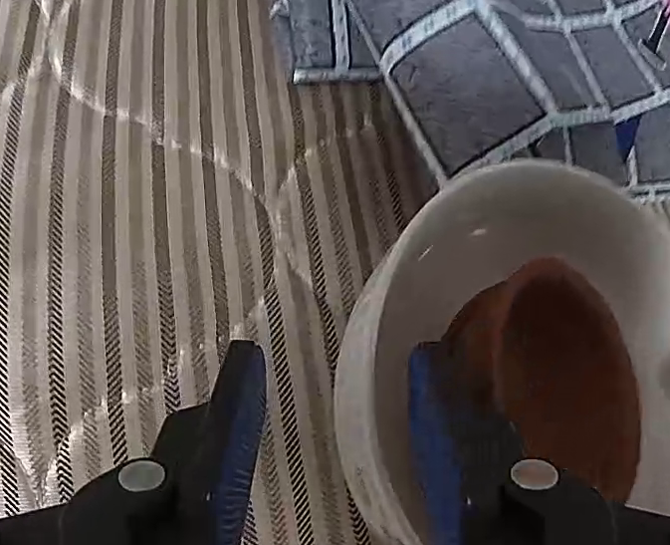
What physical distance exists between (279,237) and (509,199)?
0.238 feet

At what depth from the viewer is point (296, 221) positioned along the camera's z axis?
193 millimetres

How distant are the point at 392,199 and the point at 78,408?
0.121 meters

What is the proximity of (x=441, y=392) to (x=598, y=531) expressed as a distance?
0.131 feet

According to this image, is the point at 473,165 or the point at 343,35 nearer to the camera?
the point at 473,165

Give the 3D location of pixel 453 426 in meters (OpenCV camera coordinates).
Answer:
(0.018, 0.025, 0.093)

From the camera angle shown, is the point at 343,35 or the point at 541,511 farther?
the point at 343,35

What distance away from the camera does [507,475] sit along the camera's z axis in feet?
0.268

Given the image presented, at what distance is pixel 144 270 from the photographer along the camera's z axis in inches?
6.74

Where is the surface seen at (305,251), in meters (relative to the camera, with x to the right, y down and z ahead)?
(-0.009, -0.006, 0.190)

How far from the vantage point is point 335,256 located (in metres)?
0.193

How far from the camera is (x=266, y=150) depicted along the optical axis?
19.8 cm

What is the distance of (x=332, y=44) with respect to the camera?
19.9 centimetres

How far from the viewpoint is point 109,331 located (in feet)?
0.532

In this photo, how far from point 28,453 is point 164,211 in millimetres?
82

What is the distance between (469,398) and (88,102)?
0.153 m

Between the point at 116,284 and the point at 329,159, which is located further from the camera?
the point at 329,159

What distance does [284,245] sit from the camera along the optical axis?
7.43 inches

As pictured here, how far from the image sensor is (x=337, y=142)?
208mm

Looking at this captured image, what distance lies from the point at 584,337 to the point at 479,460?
80 millimetres

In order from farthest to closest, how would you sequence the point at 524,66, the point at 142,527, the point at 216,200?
the point at 216,200 > the point at 524,66 > the point at 142,527

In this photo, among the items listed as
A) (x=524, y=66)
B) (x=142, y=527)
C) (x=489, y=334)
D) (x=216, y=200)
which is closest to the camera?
(x=142, y=527)

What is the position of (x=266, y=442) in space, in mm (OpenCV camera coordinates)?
(-19, 48, 167)
